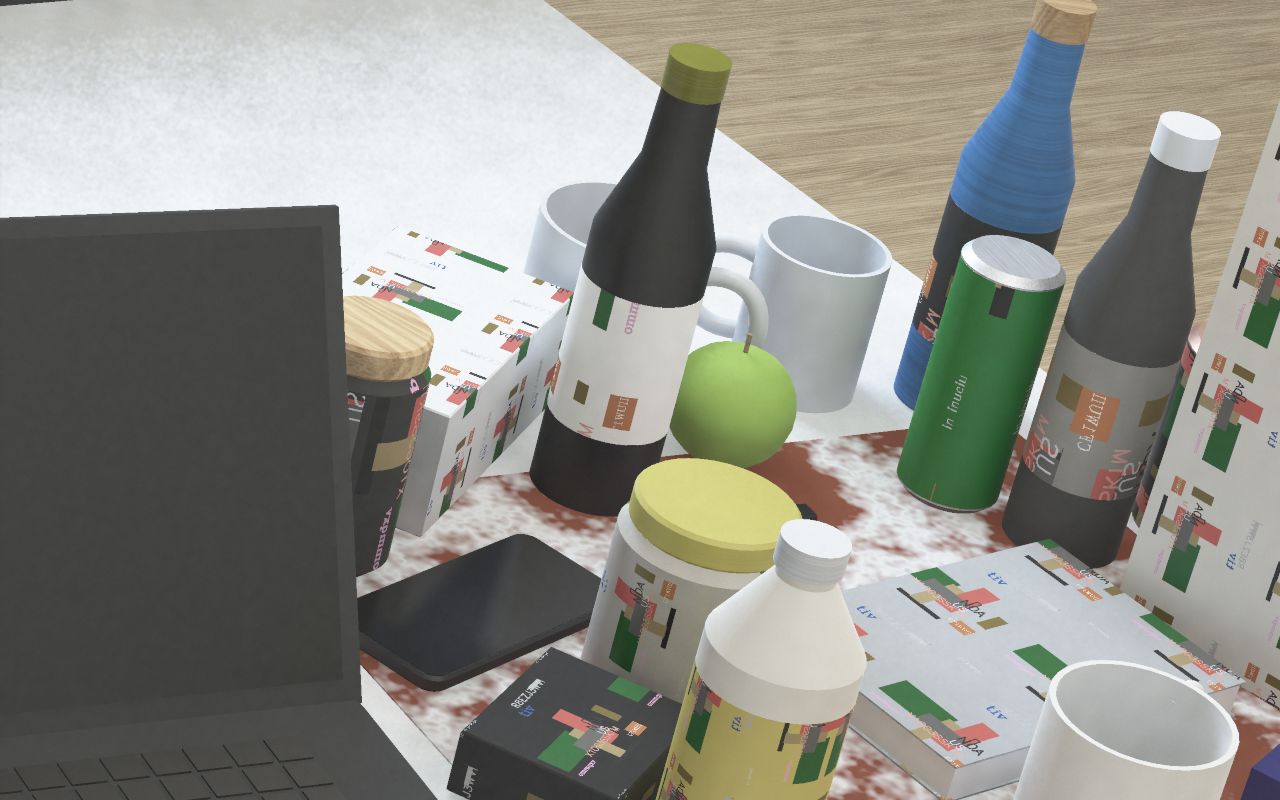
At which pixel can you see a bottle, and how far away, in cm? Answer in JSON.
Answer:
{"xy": [636, 301], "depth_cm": 207.1}

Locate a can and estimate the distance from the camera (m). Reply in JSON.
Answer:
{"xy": [980, 373], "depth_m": 2.171}

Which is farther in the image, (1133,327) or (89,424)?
(1133,327)

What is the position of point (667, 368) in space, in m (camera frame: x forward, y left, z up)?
(2.095, -0.013, 0.015)

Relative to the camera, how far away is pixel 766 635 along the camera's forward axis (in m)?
1.794

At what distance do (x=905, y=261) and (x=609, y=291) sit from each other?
1868 mm

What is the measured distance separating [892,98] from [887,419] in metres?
1.982

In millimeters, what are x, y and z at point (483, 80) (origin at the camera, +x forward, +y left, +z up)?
(2548, 90, 184)

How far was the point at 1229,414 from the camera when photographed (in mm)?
2091

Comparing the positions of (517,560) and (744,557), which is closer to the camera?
(744,557)

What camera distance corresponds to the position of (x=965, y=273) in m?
2.162

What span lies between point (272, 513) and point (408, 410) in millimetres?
115

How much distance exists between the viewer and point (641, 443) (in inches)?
83.12

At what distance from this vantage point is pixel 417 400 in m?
1.980

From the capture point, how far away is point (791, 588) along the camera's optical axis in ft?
5.891

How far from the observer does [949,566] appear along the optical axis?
2119mm

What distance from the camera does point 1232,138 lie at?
14.287ft

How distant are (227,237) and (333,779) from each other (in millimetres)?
233

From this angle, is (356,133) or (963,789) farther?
(356,133)
